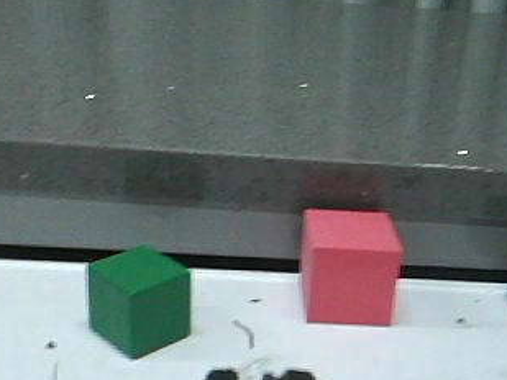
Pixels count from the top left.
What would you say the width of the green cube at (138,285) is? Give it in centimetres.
My estimate is 6.2 centimetres.
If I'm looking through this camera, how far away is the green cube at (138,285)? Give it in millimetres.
About 485 millimetres from the camera.
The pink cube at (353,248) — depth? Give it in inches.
Depth: 20.7 inches.
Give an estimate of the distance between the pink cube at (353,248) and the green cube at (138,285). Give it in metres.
I get 0.142 metres.
